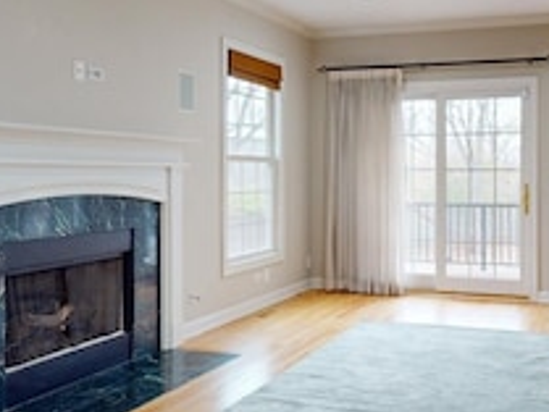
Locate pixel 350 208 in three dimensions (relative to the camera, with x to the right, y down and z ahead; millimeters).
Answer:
(815, 19, 6548)

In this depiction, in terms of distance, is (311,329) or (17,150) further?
(311,329)

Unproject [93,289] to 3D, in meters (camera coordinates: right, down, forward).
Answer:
(-1.04, 0.50, 4.37)

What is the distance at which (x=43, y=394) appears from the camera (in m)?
3.94

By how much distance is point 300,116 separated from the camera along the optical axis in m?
6.62

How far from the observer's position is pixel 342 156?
6534mm

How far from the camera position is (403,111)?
6.39 meters

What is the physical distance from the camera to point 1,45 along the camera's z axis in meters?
3.64

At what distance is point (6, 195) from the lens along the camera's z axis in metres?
3.60

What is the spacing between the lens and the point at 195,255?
5.18 metres

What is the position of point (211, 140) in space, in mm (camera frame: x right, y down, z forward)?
(-430, -524, 5314)

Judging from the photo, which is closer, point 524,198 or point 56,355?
point 56,355

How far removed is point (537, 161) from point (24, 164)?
13.9 feet

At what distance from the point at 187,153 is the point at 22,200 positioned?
1.55m

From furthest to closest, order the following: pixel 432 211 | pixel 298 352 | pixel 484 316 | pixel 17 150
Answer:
pixel 432 211, pixel 484 316, pixel 298 352, pixel 17 150

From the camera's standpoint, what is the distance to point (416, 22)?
20.1 feet

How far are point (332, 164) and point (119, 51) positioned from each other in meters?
2.75

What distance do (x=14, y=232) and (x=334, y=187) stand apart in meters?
3.46

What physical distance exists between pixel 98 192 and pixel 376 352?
1993 millimetres

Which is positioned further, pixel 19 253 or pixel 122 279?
pixel 122 279

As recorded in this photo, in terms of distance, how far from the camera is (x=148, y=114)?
4.67m

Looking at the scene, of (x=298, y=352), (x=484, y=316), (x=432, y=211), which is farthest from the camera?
(x=432, y=211)

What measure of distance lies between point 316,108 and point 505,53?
6.52 feet
